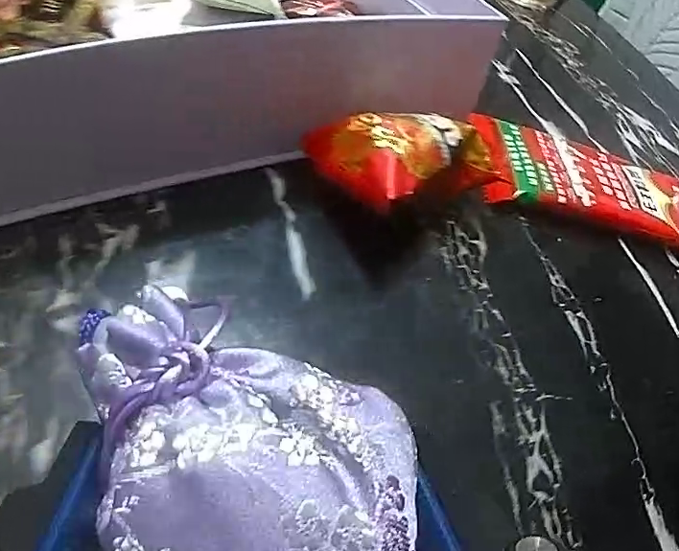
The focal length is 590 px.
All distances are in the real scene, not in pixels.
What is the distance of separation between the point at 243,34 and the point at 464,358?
0.392 feet

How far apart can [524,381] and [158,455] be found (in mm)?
128

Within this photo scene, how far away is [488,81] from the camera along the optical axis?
1.003 feet

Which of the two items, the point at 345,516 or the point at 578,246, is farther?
the point at 578,246

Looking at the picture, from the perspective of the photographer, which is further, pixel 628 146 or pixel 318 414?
pixel 628 146

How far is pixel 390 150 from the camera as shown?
7.27 inches

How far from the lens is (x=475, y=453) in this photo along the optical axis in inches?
6.23

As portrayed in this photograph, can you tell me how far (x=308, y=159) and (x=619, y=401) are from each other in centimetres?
14.4

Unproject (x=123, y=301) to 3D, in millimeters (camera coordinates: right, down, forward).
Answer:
(-62, 7, 162)

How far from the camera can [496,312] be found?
0.638 ft

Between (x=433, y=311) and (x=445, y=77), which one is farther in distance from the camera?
(x=445, y=77)

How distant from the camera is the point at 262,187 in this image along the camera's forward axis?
206mm

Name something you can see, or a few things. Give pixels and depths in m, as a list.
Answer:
- lilac brocade pouch (258,497): 0.082 m
- small red snack packet (387,148): 0.185 m
- open lilac box (191,85): 0.170 m

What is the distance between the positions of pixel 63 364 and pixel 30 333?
1.5cm

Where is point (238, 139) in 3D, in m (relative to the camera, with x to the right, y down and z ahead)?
(-0.034, -0.047, 0.197)

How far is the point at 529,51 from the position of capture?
35.4cm

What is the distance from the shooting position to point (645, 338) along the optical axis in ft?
0.677

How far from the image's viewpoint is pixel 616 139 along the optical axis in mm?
307
